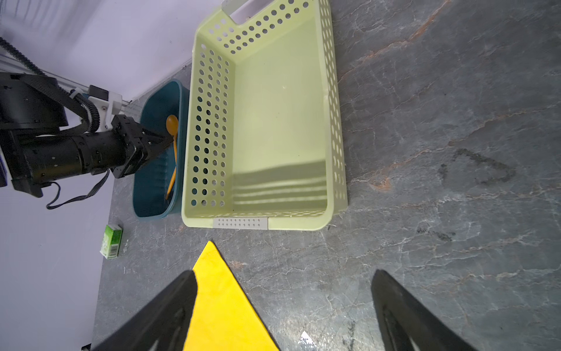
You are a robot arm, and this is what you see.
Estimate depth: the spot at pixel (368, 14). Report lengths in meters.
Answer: 0.25 m.
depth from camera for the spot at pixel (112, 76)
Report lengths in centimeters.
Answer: 58 cm.
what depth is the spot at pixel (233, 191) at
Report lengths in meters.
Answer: 0.33 m.
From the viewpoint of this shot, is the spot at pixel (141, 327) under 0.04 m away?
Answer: No.
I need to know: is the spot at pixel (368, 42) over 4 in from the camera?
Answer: Yes.
